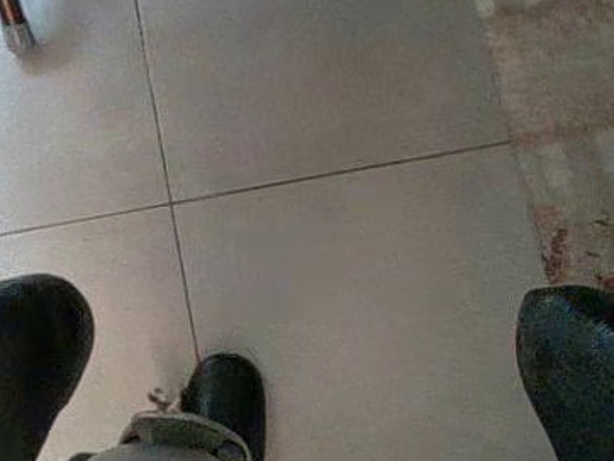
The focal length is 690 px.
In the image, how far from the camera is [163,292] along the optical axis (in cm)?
61.7

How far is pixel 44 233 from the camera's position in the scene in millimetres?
616

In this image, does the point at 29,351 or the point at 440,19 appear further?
the point at 440,19

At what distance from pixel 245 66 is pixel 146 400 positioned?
0.32 meters

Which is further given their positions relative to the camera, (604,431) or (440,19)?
(440,19)

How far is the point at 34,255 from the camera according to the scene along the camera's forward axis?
2.014ft

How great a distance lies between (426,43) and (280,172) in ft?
0.59

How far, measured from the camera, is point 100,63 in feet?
2.03

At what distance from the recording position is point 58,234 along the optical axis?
61.7cm

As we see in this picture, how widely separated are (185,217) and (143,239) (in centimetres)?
4.4

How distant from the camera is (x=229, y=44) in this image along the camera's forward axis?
625 mm

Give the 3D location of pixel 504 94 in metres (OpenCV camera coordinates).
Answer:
(0.179, -0.125, 0.651)

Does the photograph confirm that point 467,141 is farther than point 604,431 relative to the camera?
Yes

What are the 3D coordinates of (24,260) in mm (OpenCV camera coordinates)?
(-261, 27, 613)

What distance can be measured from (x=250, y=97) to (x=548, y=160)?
11.01 inches

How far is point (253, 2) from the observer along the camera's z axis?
0.63 meters

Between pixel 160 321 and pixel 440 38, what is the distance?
365 mm

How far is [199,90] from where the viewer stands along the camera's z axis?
62.0 cm

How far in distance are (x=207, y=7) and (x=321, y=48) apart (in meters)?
0.11

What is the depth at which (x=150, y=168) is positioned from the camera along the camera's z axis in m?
0.61

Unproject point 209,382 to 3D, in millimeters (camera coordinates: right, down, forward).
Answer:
(-85, 132, 590)
